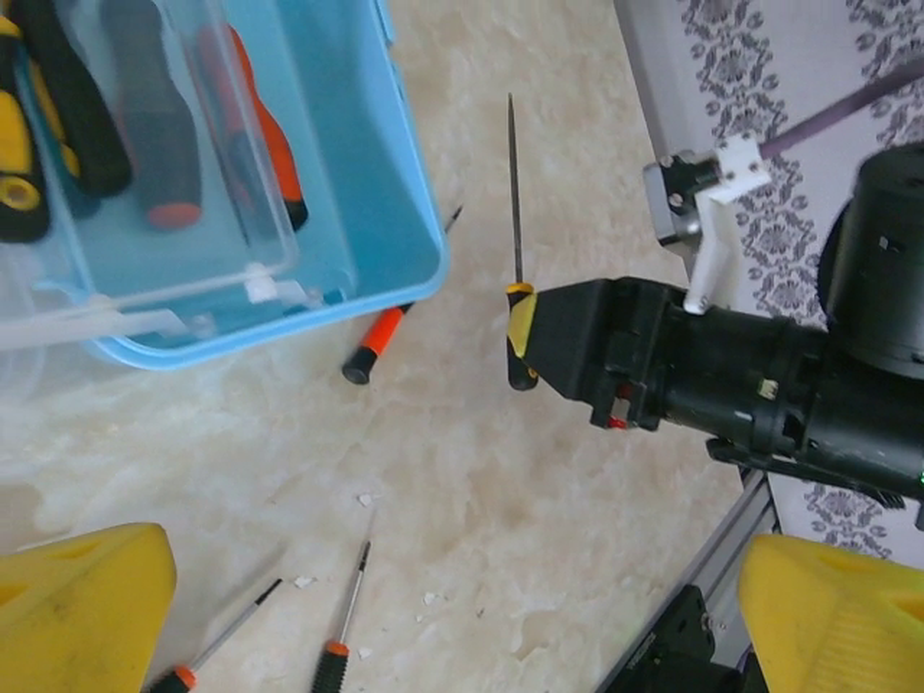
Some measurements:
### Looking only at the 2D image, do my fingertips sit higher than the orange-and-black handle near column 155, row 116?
No.

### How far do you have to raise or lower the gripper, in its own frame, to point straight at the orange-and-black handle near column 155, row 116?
5.7 centimeters up.

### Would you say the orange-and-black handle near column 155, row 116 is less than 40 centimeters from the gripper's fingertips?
Yes.

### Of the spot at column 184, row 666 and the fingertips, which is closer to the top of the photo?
The fingertips.

